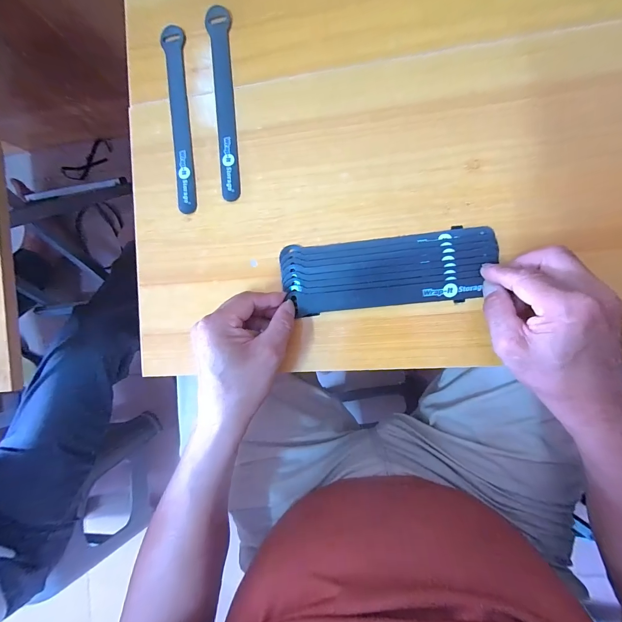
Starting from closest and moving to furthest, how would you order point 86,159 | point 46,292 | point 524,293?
point 524,293
point 46,292
point 86,159

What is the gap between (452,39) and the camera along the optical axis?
285 millimetres

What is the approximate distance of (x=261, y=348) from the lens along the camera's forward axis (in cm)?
25.7

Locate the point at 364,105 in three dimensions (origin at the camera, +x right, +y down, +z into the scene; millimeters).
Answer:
(52, -199, 299)

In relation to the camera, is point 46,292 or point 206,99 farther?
point 46,292

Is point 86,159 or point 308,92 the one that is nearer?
point 308,92

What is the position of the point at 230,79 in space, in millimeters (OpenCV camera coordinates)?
(-85, -244, 325)

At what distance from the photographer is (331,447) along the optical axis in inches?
15.85

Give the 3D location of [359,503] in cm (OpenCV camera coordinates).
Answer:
(4.7, 18.6, 29.8)

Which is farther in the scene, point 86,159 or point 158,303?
point 86,159

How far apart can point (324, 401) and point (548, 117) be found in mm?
384

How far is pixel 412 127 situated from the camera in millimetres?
292

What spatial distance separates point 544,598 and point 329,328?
10.36 inches

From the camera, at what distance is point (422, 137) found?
292 mm

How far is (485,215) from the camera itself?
284 millimetres

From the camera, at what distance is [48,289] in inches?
33.90

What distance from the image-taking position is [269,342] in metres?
0.26

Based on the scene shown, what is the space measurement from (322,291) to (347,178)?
0.11m

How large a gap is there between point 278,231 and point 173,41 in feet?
0.77

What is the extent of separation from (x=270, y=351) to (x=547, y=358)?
0.20m

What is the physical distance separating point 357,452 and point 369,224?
27.9 centimetres

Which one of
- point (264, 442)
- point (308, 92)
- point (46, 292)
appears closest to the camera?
point (308, 92)

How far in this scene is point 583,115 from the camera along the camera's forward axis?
0.900 feet
